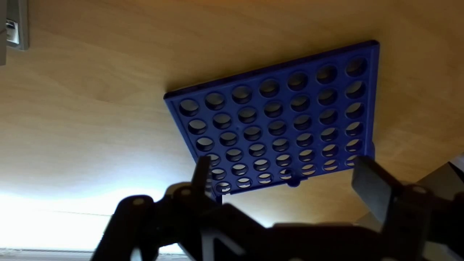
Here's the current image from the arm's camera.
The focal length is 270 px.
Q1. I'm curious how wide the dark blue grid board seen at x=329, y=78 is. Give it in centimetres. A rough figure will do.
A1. About 26 cm, judging by the image.

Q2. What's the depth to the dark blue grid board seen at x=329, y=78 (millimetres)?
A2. Its depth is about 326 mm.

